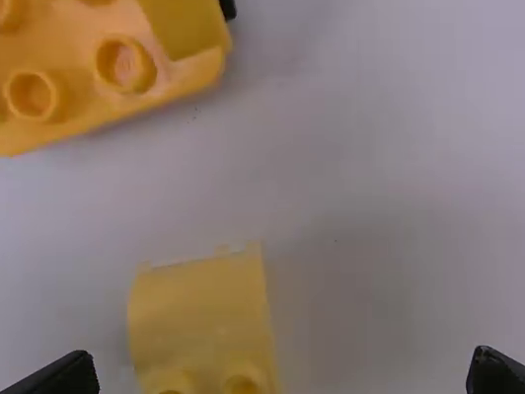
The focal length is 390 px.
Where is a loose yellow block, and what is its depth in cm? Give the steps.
Position in the image: (203, 328)
Edges: (135, 372), (274, 350)
Apparent size = sqrt((274 - 135)^2 + (372 - 350)^2) = 141 px
Physical size: about 3.1 cm
Depth = focal length * physical size / apparent size = 390 * 3.1 / 141 = 8.6 cm
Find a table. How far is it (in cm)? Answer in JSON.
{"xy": [396, 176], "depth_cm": 9.5}
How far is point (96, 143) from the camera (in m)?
0.09
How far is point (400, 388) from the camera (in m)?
0.11
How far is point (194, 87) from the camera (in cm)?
7.0
